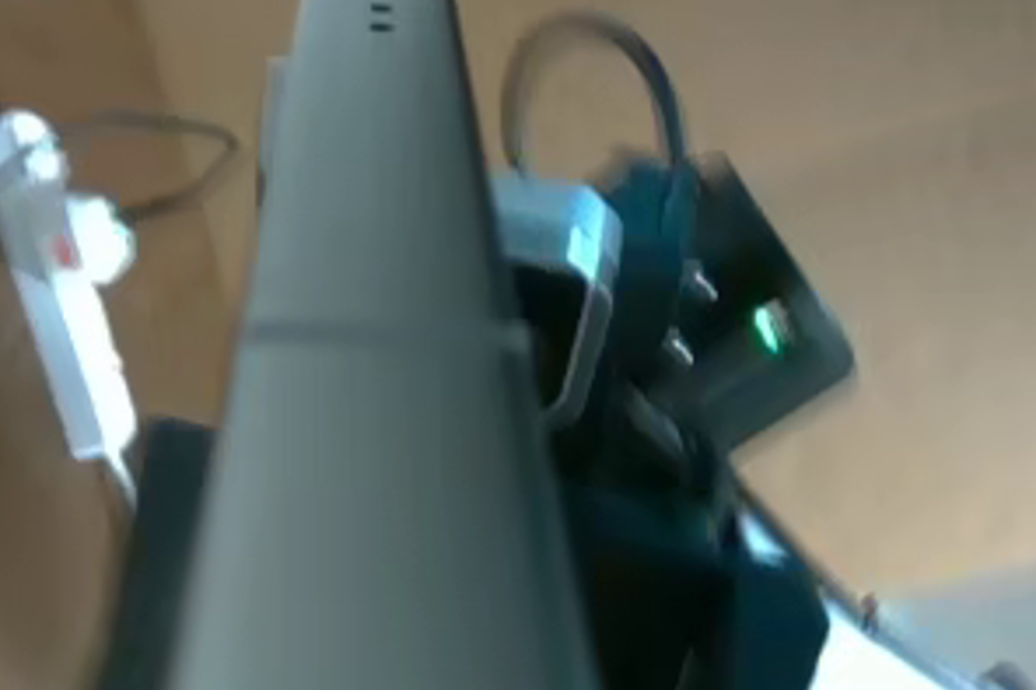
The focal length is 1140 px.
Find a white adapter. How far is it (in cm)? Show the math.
Position in the image: (64, 236)
Endpoints: (23, 113), (132, 435)
Apparent size = √((132 - 23)² + (435 - 113)²) = 340 px
Actual size ≈ 20.6 cm
Distance = focal length · actual size / apparent size = 1140 · 20.6 / 340 = 69.1 cm
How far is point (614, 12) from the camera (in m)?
1.030
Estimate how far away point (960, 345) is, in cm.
102.7
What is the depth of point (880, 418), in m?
1.043
